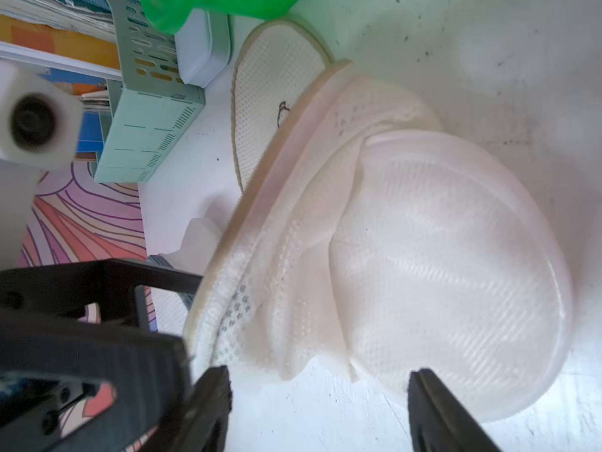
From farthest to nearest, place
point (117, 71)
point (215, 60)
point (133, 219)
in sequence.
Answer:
point (133, 219) > point (117, 71) > point (215, 60)

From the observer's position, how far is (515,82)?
13.0cm

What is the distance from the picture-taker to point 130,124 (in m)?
0.401

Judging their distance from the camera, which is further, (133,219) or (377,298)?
(133,219)

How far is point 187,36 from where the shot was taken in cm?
33.9

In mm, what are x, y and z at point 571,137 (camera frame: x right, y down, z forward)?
(121, -36, 116)

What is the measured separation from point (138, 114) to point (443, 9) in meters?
0.365

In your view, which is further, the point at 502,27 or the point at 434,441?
the point at 502,27

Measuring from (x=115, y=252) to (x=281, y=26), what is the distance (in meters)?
0.631

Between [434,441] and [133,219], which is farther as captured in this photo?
[133,219]

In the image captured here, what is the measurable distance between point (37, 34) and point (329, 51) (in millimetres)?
311

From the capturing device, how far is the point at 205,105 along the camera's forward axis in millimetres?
389

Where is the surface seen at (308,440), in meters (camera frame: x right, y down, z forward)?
(0.009, 0.199, 0.286)

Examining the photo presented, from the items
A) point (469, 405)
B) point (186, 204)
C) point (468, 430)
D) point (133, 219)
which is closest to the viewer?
point (468, 430)

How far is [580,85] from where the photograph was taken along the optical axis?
0.112 m

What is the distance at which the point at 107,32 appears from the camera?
0.342 metres

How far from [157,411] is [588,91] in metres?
0.191

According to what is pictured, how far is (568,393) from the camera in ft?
0.414

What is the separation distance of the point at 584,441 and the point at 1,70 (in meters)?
0.284

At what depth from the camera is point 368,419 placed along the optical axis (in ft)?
0.732

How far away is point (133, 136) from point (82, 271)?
33.0cm

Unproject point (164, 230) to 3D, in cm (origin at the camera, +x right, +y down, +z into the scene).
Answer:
(-25.9, 0.9, 57.5)

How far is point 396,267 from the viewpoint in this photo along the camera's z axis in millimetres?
174
